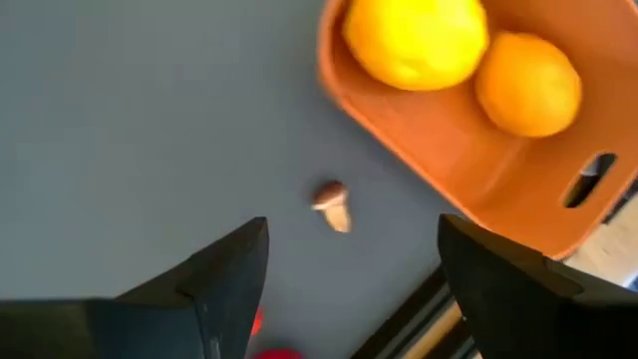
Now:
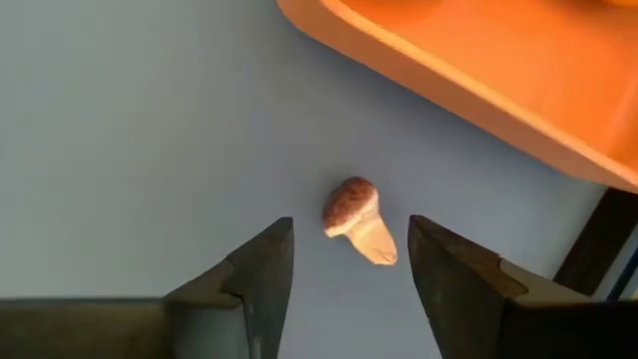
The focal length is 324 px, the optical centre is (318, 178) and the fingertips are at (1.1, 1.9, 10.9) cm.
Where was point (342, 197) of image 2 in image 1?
[325, 190]
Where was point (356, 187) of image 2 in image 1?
[334, 186]
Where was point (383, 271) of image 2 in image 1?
[340, 235]
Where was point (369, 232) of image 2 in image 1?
[335, 212]
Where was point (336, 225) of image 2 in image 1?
[318, 203]
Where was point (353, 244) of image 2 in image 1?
[325, 216]
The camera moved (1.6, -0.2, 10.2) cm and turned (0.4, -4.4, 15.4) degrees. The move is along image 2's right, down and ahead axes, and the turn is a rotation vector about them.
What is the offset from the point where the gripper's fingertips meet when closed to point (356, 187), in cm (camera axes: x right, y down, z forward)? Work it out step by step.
In image 1: (334, 186)
Lens distortion: small
Corrected for the turn = (334, 186) rotated by (-0.4, 4.4, -15.4) degrees = (361, 180)
Parallax in y = 180 - 187 = -7 px, too small to triangulate
Depth ≈ 12.8 cm
Right of the camera = (x - centre x) * depth / focal length = (356 - 318) * 12.8 / 324 = 1.5 cm
Down from the camera = (y - centre y) * depth / focal length = (187 - 178) * 12.8 / 324 = 0.4 cm
Offset = (right, down, depth) - fingertips = (1.5, 0.4, 12.8) - (1.1, 1.9, 10.9) = (0.4, -1.5, 1.9) cm
Between the fingers? no
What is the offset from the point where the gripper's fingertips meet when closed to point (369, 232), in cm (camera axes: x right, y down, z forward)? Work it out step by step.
In image 1: (335, 212)
Lens distortion: small
Corrected for the turn = (335, 212) rotated by (-0.4, 4.4, -15.4) degrees = (369, 205)
Parallax in y = 205 - 232 = -27 px
Pixels from centre = 205 - 178 = 27 px
Depth = (focal length * move down - pixels from centre * move ahead) / parallax = (324 * (-0.2) - 27 * 10.2) / (-27) = (-64.8 - 275.4) / (-27) = -340.2 / (-27) = 12.6 cm
Right of the camera = (x - centre x) * depth / focal length = (369 - 318) * 12.6 / 324 = 2.0 cm
Down from the camera = (y - centre y) * depth / focal length = (232 - 178) * 12.6 / 324 = 2.1 cm
Offset = (right, down, depth) - fingertips = (2.0, 2.1, 12.6) - (1.1, 1.9, 10.9) = (0.9, 0.2, 1.7) cm
Between the fingers? maybe
